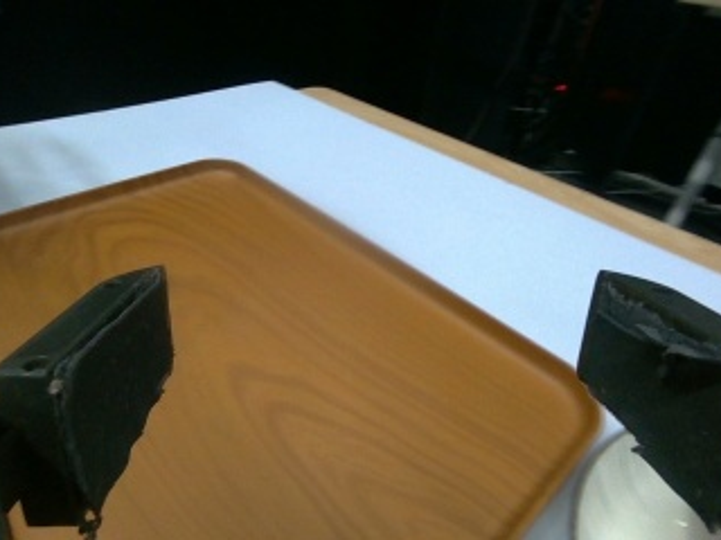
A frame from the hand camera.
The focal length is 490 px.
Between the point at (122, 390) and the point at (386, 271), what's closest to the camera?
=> The point at (122, 390).
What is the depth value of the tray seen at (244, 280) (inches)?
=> 12.9 inches.
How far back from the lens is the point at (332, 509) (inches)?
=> 8.3 inches.
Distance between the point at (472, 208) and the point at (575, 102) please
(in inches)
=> 79.5 inches.
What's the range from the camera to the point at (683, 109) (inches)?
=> 73.7 inches.
